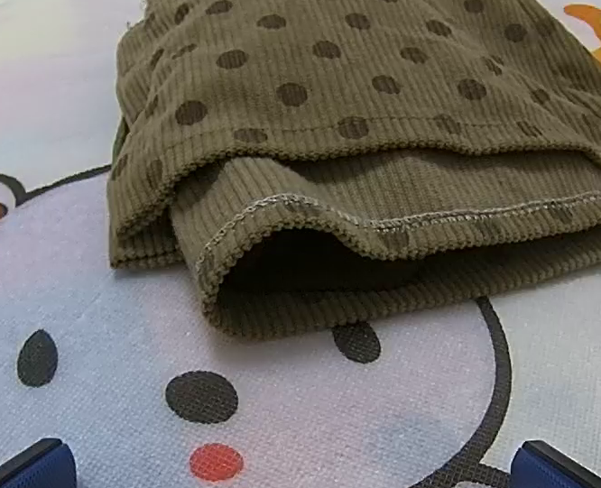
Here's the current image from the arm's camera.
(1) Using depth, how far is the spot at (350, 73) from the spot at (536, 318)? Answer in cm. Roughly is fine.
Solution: 10
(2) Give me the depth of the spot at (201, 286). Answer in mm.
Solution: 171
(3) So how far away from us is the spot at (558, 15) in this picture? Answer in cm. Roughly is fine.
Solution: 41
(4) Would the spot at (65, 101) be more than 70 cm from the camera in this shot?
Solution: No
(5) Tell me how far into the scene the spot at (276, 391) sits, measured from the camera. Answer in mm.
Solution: 170
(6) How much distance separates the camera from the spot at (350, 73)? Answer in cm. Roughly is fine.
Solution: 21
